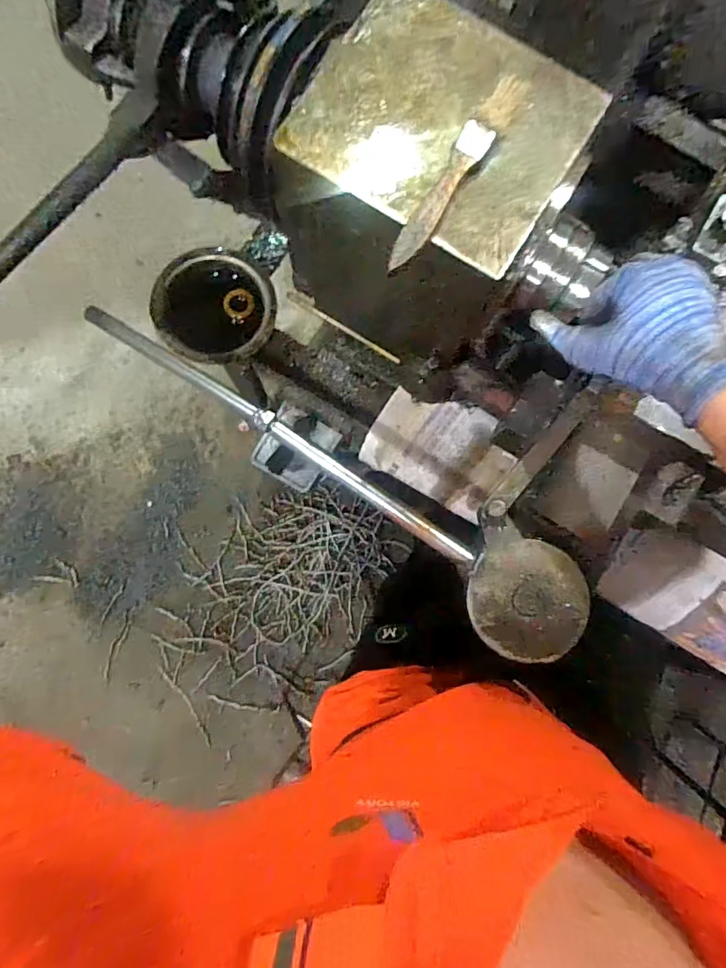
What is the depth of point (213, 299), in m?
0.544
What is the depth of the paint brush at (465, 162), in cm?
31.6
